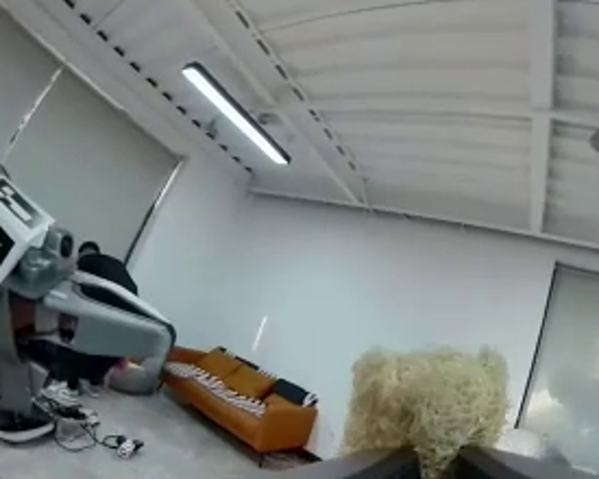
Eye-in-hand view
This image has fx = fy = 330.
Prompt: distance from camera to the surface at (177, 92)?
Response: 3.62 m

Prompt: If you stretched a string from the surface at (334, 281) straight to the surface at (582, 334), how long would it be?
Response: 2.52 m

Prompt: In terms of distance to the camera, which is greater: the surface at (151, 414) or the surface at (194, 366)?
Response: the surface at (194, 366)

Prompt: 1.4 m — is the surface at (582, 334) closer than that to the camera? Answer yes or no.
Response: no

